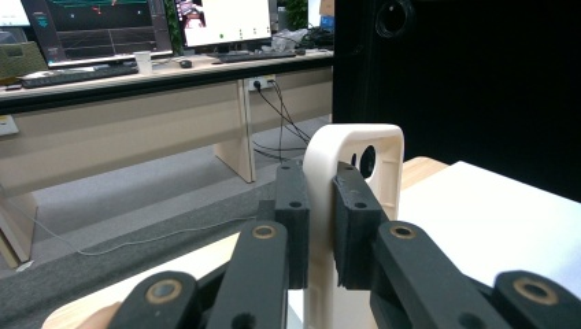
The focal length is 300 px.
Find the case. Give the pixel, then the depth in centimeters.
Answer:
[322, 173], 10.0 centimeters

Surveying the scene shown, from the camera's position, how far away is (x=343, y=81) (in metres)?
1.426

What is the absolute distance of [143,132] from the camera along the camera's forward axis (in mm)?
1436

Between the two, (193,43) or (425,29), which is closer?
(425,29)

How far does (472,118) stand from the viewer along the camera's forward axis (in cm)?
114.0

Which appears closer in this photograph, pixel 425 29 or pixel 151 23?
pixel 425 29

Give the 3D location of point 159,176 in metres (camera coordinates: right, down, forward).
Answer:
(-0.893, 0.077, 2.033)

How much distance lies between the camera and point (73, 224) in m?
1.590

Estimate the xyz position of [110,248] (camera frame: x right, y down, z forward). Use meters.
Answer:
(-0.862, 0.402, 1.418)

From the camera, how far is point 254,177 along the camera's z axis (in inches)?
74.58

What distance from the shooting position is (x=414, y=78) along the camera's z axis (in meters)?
1.293

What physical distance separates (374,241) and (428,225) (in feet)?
1.510

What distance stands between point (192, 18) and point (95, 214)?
1233 millimetres

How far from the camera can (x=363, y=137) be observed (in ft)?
0.419

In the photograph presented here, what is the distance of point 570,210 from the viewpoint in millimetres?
499

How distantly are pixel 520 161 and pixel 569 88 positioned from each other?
0.876ft

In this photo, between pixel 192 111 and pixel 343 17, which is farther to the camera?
pixel 192 111

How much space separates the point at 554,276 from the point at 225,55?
1.757m
